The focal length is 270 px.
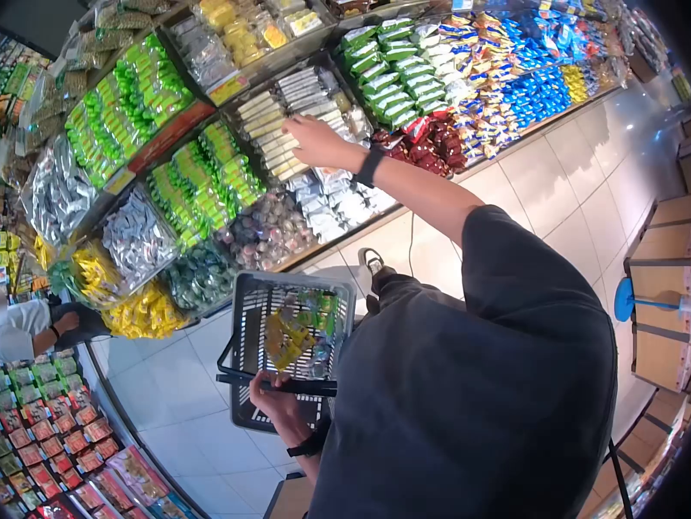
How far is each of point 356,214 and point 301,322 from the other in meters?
0.404

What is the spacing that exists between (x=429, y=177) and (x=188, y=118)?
0.550 meters

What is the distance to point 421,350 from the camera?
0.279 meters

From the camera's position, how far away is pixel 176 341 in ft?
5.094

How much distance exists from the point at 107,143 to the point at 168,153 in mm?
215

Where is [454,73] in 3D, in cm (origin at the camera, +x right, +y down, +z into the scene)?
(30.3, -48.8, 53.5)

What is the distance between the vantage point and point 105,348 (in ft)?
4.810

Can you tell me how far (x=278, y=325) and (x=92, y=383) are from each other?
2.230 meters

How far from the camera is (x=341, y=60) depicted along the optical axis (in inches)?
20.43

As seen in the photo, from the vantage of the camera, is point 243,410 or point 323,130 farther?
point 243,410

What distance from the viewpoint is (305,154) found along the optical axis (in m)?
0.444

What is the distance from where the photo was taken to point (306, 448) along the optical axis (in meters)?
0.422

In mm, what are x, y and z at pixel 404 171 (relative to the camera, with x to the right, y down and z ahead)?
(90, -132, 382)

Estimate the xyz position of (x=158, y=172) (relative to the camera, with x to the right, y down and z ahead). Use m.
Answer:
(-0.503, -0.242, 0.566)

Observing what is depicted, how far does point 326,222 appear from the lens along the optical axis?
0.840m

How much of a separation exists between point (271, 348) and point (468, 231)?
2.566 ft

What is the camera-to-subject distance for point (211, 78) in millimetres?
363

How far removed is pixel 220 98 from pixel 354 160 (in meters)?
0.293

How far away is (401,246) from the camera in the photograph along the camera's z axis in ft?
5.126
